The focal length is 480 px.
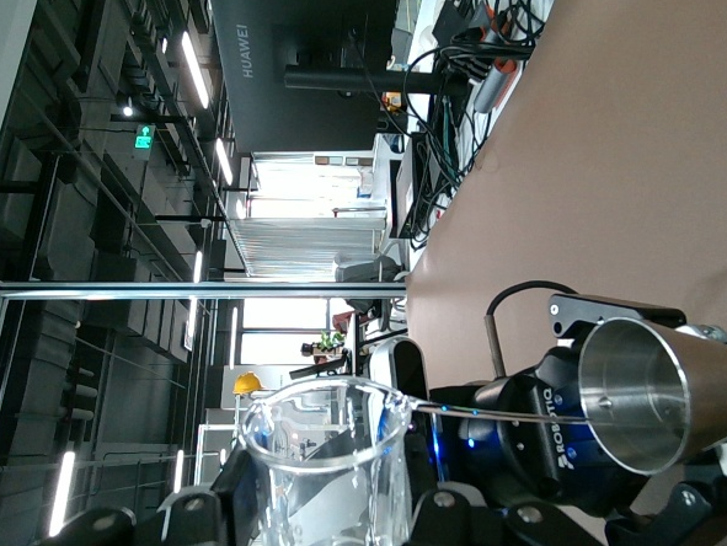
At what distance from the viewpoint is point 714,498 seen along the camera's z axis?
0.613 feet

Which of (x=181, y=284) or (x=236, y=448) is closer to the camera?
(x=236, y=448)

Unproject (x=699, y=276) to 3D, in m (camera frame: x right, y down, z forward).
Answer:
(0.226, 0.002, 0.316)

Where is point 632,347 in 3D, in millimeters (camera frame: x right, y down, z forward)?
(103, 28, 180)

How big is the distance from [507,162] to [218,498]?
62.3 cm

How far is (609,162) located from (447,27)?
0.548 meters

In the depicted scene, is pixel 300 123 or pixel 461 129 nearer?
pixel 461 129

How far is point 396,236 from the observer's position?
134.9 centimetres

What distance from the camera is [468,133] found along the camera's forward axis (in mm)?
871

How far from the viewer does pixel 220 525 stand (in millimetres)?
106

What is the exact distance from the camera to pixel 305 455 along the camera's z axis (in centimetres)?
16.1

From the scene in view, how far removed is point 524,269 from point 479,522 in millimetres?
521

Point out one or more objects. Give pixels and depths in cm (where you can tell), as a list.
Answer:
- measure [642,391]: 17.9 cm
- cup [325,459]

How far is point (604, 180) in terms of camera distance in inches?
16.83

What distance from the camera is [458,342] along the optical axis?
878mm

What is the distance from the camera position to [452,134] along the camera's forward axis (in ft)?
3.066

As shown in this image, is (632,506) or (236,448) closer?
(236,448)

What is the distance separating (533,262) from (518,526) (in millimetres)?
502
